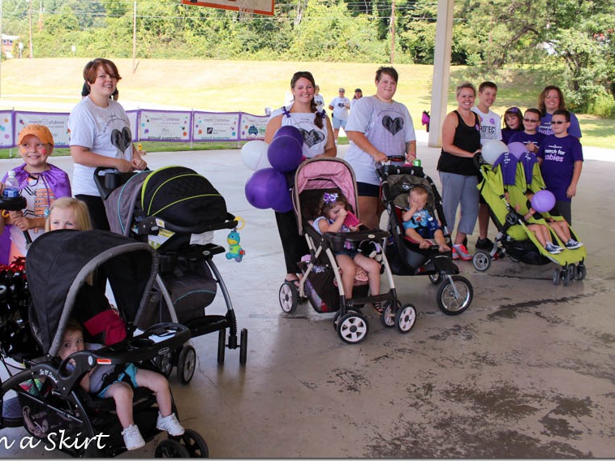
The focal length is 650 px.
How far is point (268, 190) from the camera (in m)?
4.270
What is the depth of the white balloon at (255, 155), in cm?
457.8
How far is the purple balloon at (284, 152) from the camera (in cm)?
423.8
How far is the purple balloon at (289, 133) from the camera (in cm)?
432.0
